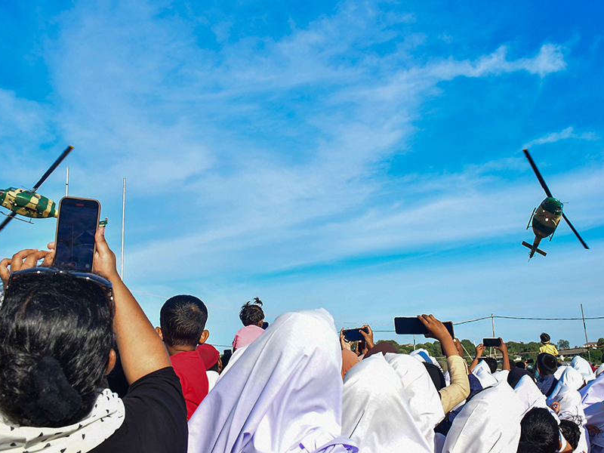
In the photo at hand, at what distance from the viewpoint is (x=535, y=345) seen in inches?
1065

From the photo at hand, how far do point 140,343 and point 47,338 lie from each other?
1.52ft

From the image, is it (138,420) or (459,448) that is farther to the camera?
(459,448)

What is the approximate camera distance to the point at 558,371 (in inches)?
386

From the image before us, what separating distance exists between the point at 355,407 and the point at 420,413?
2.56 feet

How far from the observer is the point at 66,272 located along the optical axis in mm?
1454

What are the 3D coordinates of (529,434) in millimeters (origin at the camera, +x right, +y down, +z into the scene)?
(1816, 1660, 3951)

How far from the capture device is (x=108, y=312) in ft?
4.87

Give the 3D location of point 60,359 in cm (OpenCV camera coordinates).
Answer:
(-62, 34, 128)

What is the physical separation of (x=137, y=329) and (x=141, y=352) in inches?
3.2

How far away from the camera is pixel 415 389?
3051 millimetres

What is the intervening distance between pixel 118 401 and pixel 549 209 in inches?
971

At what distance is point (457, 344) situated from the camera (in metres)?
4.80

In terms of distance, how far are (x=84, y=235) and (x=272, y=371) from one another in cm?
87

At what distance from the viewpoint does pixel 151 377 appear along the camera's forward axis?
1662 millimetres

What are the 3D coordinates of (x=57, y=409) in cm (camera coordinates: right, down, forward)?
(-58, 43, 117)

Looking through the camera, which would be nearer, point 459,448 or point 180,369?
point 180,369

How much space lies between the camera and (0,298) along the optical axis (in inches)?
61.4

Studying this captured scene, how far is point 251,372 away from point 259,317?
352cm

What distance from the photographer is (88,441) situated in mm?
1279

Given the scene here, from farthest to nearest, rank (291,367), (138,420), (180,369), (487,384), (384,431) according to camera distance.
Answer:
1. (487,384)
2. (180,369)
3. (384,431)
4. (291,367)
5. (138,420)

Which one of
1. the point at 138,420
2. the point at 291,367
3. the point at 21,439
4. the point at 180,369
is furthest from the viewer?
the point at 180,369

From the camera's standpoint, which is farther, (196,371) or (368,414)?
(196,371)
